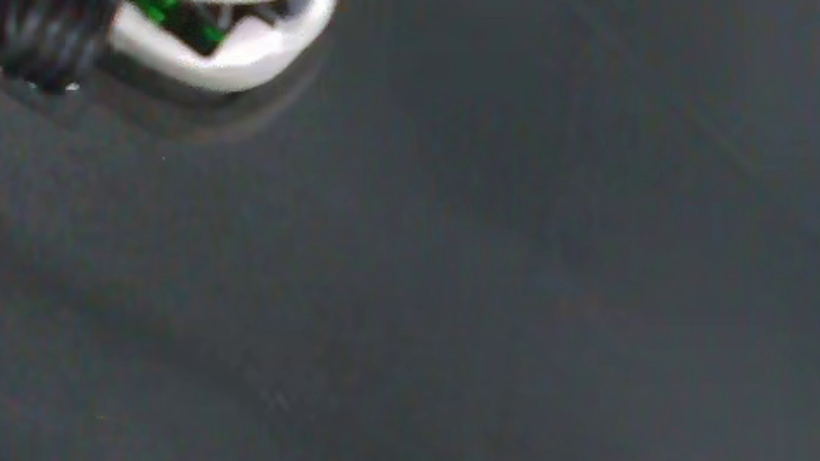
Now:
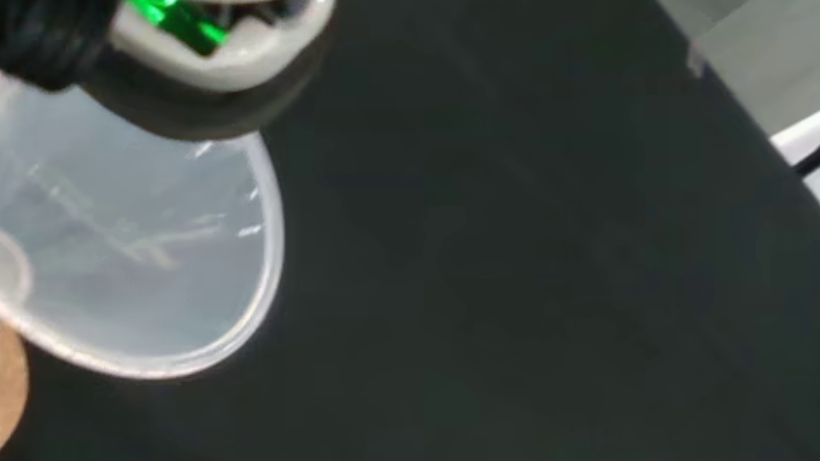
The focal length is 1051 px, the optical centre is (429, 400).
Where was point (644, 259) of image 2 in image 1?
[646, 72]
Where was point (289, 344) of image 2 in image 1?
[225, 164]
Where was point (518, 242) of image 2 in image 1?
[496, 52]
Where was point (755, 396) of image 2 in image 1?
[783, 216]
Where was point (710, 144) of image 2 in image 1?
out of view
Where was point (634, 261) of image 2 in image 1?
[634, 73]
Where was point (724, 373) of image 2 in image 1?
[746, 193]
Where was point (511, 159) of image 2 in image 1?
out of view
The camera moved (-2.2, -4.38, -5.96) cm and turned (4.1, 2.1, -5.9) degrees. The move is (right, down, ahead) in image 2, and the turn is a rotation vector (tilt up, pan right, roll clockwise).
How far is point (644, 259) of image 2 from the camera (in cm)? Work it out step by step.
Match in image 1: (646, 72)
Lens distortion: small
Without the rotation = (646, 72) rotated by (-4.1, -2.1, 5.9) degrees = (630, 176)
Parallax in y = 176 - 259 = -83 px
Pixels from centre = 176 - 400 = -224 px
Depth = (focal length * move down - pixels from centre * move ahead) / parallax = (1051 * (-4.38) - (-224) * (-5.96)) / (-83) = (-4603.38 - 1335.04) / (-83) = -5938.42 / (-83) = 71.5 cm
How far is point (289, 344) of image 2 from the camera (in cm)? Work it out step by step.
Match in image 1: (225, 164)
Lens distortion: small
Without the rotation = (225, 164) rotated by (-4.1, -2.1, 5.9) degrees = (209, 219)
Parallax in y = 219 - 344 = -125 px
Pixels from centre = 219 - 400 = -181 px
Depth = (focal length * move down - pixels from centre * move ahead) / parallax = (1051 * (-4.38) - (-181) * (-5.96)) / (-125) = (-4603.38 - 1078.76) / (-125) = -5682.14 / (-125) = 45.5 cm
